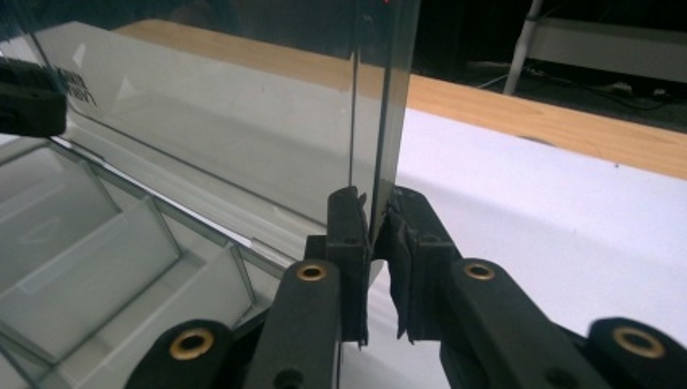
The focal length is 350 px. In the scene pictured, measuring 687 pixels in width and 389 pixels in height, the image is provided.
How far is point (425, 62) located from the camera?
1.665 m

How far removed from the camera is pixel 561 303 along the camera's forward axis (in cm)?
15.2

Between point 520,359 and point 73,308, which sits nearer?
point 520,359

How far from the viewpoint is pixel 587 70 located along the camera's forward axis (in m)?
1.605

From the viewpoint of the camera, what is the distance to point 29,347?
12.4 cm

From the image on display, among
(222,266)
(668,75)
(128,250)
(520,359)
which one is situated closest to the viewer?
(520,359)

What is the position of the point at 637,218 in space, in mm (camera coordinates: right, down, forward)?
(158, 13, 187)

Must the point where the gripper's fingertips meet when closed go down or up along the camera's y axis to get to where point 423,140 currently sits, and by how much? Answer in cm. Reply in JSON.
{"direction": "up", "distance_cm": 4.4}

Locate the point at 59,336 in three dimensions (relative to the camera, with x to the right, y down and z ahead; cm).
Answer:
(-10.8, 5.4, 13.3)

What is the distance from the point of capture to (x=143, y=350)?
104 mm

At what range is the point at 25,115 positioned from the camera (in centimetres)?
16.1

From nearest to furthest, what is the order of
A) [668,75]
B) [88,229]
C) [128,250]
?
[128,250], [88,229], [668,75]

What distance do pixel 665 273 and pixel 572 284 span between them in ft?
0.148

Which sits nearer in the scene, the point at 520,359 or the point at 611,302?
the point at 520,359

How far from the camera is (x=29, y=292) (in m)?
0.119

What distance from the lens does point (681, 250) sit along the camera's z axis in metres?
0.172

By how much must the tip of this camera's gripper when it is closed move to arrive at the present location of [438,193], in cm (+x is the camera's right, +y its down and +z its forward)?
(4.7, -0.7, 9.2)

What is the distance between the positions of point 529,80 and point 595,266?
5.964 feet

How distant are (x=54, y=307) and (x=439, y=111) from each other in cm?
28.7

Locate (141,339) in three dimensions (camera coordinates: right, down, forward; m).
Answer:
(-0.060, 0.043, 0.104)

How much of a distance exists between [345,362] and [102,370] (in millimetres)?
81

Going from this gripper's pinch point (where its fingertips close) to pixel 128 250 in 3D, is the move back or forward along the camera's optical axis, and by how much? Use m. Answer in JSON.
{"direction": "forward", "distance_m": 0.033}

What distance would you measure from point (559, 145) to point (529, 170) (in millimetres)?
77

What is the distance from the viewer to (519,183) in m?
0.209

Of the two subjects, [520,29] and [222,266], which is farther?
[520,29]

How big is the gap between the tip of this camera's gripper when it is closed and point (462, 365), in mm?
54
